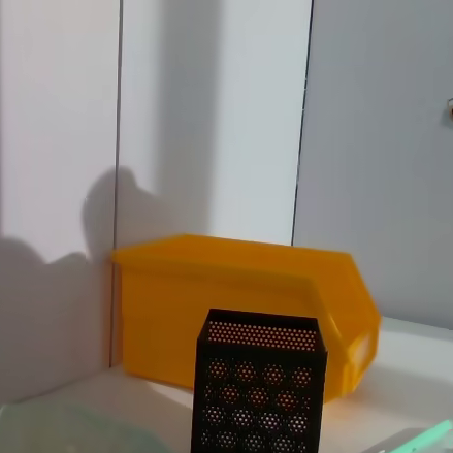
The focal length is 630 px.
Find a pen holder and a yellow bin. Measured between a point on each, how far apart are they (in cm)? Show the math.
Pen holder: pixel (261, 363), depth ≈ 34.7 cm
Yellow bin: pixel (179, 278), depth ≈ 53.2 cm
Gap in the image plane ≈ 6.0 cm
Depth gap = 53.2 − 34.7 = 18.5 cm
Total distance = √(gap in the image plane² + depth gap²) = √(6.0² + 18.5²) = 19.4 cm
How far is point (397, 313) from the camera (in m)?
0.863
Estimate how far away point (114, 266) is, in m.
0.590
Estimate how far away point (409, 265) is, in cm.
85.0
